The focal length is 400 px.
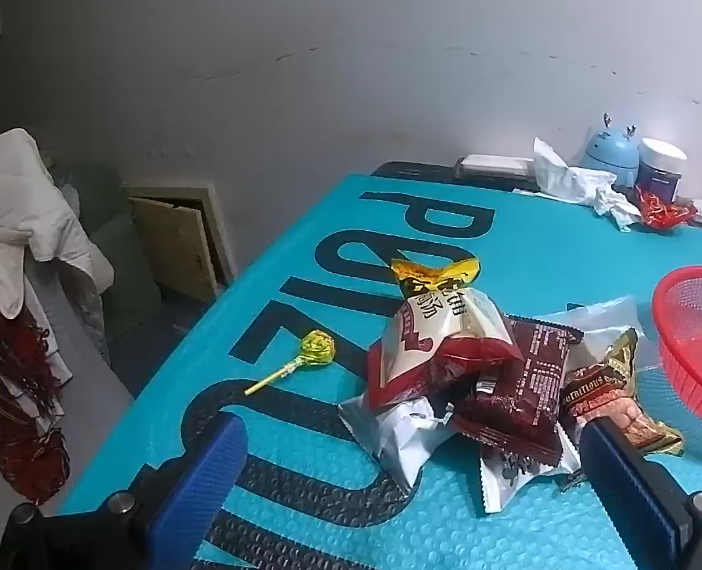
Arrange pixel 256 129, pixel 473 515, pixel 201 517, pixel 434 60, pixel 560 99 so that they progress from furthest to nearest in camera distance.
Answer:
pixel 256 129
pixel 434 60
pixel 560 99
pixel 473 515
pixel 201 517

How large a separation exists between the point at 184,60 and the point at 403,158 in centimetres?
53.2

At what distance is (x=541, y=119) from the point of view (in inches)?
20.47

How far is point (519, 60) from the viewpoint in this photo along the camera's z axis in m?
0.48

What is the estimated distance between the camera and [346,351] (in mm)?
313

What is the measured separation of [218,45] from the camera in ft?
2.19

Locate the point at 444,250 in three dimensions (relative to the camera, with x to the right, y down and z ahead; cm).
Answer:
(9.7, -3.6, 41.2)

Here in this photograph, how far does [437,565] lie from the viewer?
17.6 centimetres

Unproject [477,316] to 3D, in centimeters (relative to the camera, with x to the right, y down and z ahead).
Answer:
(6.9, 1.7, 21.1)

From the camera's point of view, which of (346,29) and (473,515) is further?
(346,29)

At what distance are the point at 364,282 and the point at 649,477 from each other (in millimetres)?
325

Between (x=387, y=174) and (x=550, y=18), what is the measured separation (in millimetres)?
349

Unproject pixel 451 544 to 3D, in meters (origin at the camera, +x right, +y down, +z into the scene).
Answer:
(0.051, 0.144, 0.184)

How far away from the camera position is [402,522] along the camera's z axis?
200mm

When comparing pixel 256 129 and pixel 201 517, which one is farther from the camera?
pixel 256 129

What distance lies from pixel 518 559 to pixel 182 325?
1.30 m

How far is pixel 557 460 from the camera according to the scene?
174mm

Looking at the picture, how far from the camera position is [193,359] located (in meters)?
0.31

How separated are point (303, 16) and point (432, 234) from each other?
1.517 feet

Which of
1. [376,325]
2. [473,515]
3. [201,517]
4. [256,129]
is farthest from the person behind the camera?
[256,129]

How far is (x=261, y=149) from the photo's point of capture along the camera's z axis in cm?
77.2

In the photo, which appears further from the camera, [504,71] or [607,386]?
[504,71]

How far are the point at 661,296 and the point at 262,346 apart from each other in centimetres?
32.4
